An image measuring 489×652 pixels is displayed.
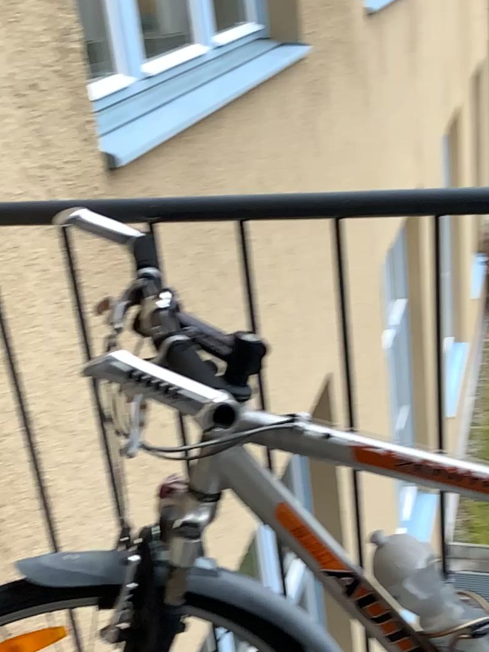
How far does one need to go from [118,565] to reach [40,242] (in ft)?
2.74

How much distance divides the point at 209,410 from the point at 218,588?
38 cm

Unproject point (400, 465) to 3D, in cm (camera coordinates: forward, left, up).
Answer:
(108, -18, -16)

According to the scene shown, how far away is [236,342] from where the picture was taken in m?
1.09

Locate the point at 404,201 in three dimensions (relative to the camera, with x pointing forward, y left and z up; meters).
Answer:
(1.19, -0.19, 0.15)

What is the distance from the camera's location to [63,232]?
48.9 inches

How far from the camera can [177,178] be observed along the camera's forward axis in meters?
2.60

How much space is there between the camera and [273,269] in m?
3.51

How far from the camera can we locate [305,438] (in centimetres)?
105

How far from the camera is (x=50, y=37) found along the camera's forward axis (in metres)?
1.80

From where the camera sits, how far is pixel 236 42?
3326 millimetres

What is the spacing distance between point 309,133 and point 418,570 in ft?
9.19

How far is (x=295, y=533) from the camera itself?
1123 mm

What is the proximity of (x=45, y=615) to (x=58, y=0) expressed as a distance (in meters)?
1.10

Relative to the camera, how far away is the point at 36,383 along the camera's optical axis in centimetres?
173

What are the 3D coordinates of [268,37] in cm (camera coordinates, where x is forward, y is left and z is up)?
(361, -9, 104)
